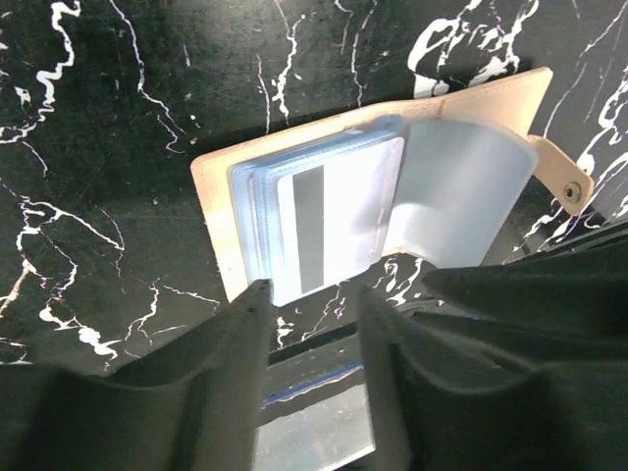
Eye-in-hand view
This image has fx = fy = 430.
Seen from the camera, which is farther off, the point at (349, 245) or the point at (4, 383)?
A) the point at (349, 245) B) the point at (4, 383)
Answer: A)
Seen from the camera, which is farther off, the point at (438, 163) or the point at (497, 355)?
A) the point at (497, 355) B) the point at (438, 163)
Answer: B)
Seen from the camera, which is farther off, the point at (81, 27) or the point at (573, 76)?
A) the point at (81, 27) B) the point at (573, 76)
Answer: B)
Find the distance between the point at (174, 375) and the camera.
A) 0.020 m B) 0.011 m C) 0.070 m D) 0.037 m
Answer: C)
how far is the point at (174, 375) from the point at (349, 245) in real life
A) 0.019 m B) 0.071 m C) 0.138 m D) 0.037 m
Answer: C)
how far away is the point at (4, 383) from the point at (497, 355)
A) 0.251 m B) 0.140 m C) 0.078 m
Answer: B)
